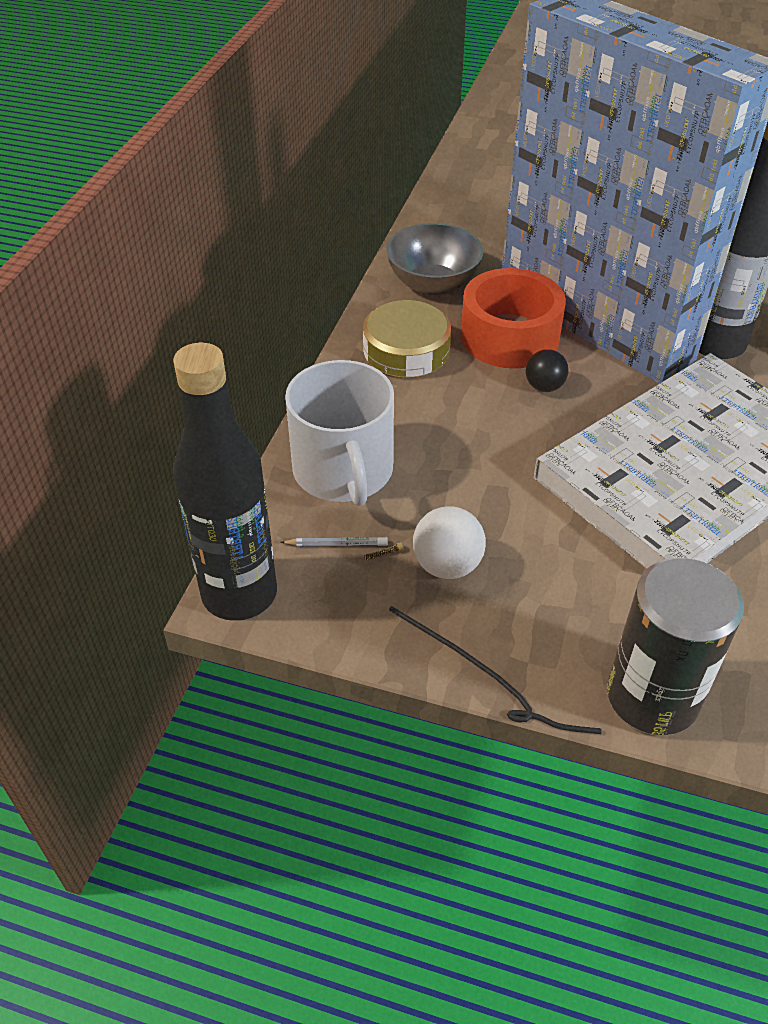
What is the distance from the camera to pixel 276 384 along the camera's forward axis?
1595 millimetres

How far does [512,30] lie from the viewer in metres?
1.495

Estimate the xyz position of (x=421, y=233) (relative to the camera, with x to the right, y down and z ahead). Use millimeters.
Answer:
(40, -300, 1062)

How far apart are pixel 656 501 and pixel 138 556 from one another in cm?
69.1

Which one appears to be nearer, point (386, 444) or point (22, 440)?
point (386, 444)

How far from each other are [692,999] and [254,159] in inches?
47.56

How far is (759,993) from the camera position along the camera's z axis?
4.006 feet

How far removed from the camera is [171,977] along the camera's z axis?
1233 millimetres

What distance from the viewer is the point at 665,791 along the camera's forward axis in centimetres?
140.2

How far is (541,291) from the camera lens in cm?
97.9

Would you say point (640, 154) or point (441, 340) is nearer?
point (640, 154)

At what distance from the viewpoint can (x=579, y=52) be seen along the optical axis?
820 mm

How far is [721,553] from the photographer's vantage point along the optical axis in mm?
801

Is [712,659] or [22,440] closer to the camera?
[712,659]

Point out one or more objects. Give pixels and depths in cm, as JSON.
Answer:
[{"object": "box", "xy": [631, 173], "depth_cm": 84.2}]

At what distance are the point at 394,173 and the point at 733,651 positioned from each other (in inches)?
59.13

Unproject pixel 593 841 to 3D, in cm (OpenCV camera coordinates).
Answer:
(28.7, 45.2, 135.2)

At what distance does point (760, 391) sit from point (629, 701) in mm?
371
